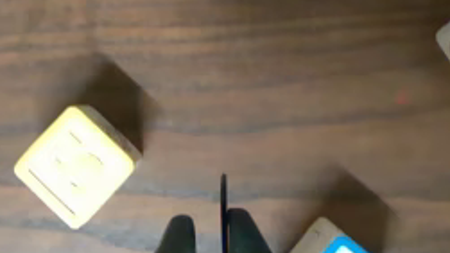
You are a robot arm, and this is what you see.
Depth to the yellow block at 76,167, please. Roughly 19.3 centimeters.
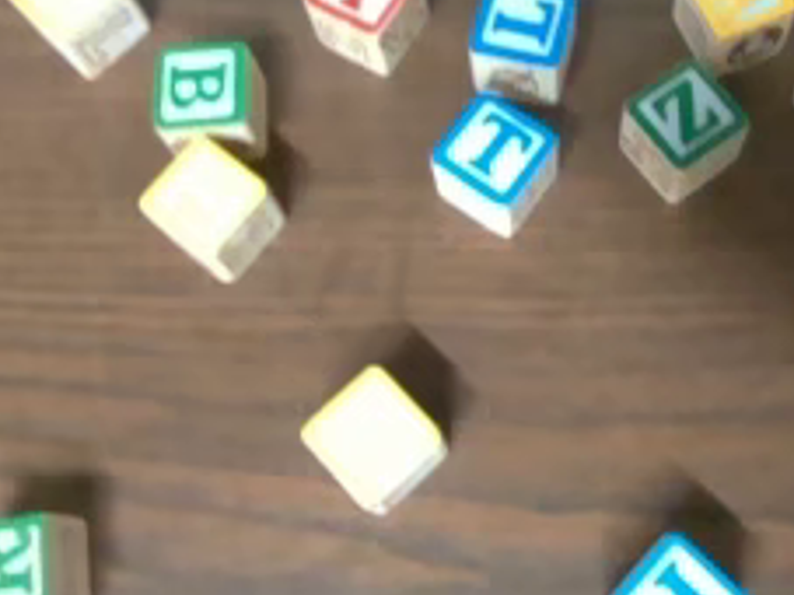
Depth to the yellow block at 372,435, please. Roughly 32.8 centimeters.
